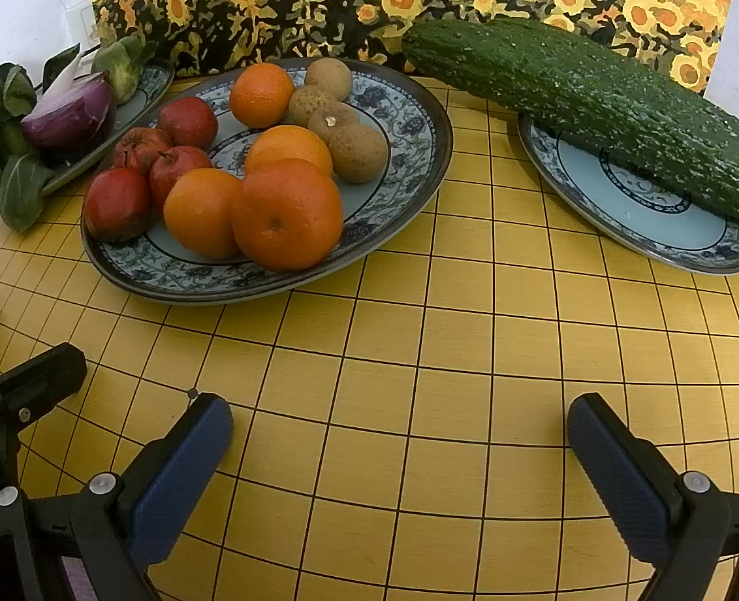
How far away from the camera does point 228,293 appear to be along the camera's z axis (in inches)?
4.66

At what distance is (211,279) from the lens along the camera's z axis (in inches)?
5.30

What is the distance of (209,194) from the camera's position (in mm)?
122

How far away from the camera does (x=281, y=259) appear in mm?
114

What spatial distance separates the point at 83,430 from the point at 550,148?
0.766 feet

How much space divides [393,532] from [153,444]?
66 millimetres

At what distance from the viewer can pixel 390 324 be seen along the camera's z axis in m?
0.132

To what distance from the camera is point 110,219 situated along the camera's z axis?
130mm

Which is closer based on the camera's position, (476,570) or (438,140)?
(476,570)

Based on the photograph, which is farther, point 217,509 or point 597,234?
point 597,234

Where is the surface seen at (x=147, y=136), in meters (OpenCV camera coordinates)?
(-0.100, -0.070, 0.147)

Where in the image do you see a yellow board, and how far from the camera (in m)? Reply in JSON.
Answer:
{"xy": [433, 399], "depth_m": 0.117}

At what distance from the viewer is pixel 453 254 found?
14.7cm

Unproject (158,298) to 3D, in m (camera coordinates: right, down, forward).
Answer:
(-0.070, 0.000, 0.120)

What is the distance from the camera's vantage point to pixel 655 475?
0.197ft

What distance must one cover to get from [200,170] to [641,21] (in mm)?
263

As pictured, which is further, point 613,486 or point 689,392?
point 689,392

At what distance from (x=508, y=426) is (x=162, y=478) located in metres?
0.094
